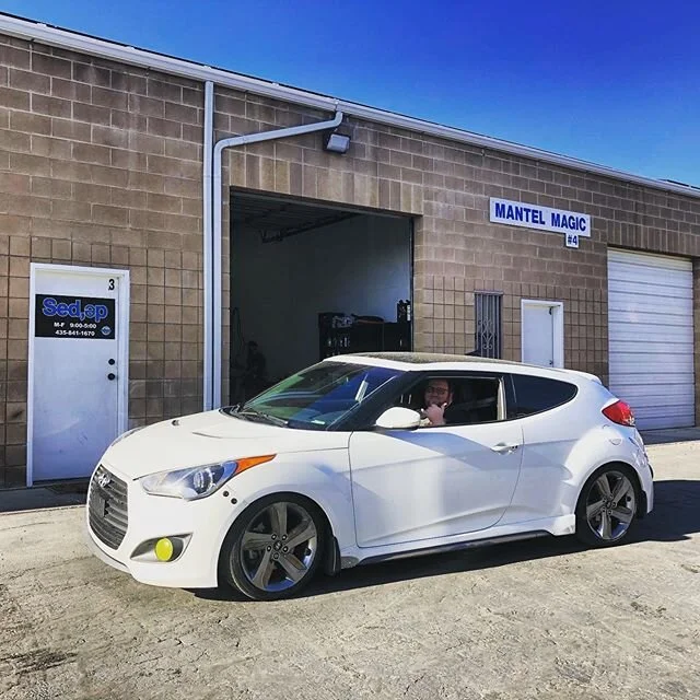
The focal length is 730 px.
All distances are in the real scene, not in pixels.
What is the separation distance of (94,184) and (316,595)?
19.0 feet

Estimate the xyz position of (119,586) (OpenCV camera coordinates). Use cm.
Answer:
(-148, 152, 466)

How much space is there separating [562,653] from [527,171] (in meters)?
9.81

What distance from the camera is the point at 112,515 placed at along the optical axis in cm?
440

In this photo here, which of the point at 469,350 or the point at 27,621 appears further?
the point at 469,350

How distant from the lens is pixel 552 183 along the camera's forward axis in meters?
12.6

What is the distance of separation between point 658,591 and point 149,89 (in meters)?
7.53

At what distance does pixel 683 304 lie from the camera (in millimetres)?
15195

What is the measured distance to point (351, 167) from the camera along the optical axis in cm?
1031

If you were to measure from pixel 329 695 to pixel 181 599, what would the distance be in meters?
1.45

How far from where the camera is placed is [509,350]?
11.9m

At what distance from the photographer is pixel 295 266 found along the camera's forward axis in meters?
17.3

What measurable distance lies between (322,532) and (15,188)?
18.3ft

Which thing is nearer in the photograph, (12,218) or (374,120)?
(12,218)

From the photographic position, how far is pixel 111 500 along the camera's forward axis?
14.6ft

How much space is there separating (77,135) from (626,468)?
6712 millimetres

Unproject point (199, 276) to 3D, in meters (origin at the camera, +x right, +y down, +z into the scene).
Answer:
(-1.85, -0.91, 8.95)

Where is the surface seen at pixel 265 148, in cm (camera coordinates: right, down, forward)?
(-111, -265, 955)

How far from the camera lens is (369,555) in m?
4.66

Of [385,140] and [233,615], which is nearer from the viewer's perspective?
[233,615]

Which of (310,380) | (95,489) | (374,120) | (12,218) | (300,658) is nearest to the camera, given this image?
(300,658)

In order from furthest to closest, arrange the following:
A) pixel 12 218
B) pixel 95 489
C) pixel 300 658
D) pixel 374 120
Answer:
pixel 374 120
pixel 12 218
pixel 95 489
pixel 300 658

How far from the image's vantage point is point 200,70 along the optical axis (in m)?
8.89
